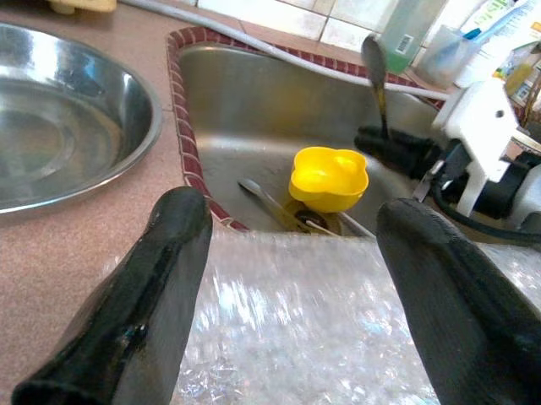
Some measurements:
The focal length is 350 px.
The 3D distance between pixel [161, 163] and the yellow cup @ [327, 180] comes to 30 cm.
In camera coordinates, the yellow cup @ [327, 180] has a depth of 47 cm.
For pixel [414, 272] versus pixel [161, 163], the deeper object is pixel [161, 163].
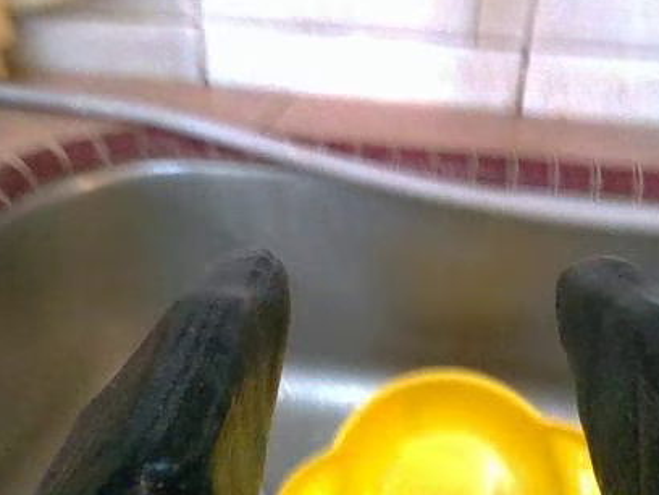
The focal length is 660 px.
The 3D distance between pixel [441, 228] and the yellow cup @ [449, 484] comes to 12 cm.
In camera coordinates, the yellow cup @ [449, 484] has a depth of 29 cm.
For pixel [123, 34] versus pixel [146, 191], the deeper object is pixel [123, 34].
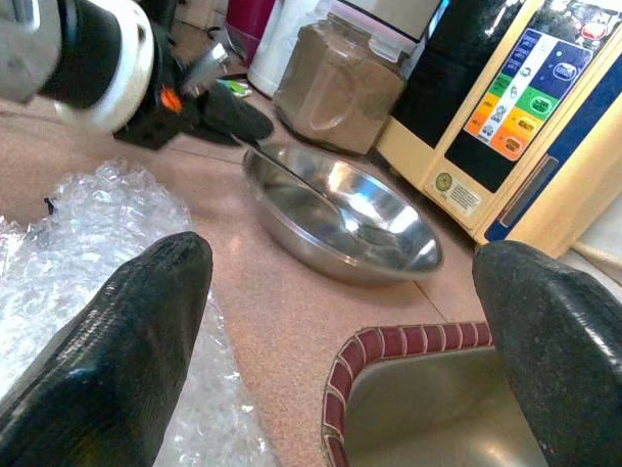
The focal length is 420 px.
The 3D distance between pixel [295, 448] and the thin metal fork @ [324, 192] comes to 23 cm.
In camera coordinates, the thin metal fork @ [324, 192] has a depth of 35 cm.
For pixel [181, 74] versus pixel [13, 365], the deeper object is pixel [181, 74].
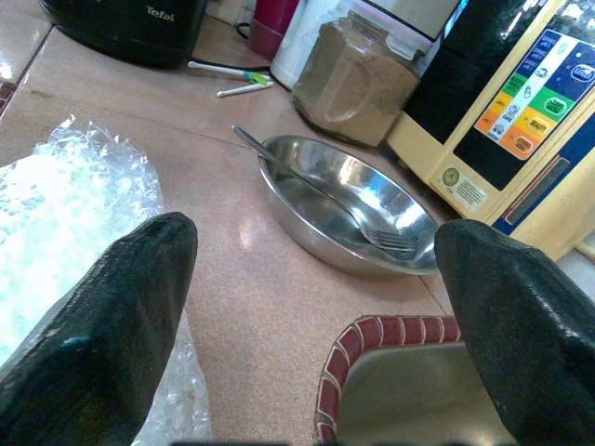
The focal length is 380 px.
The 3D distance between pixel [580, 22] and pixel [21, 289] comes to 42 cm.
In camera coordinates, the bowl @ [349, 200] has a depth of 33 cm.
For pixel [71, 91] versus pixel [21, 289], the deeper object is pixel [71, 91].
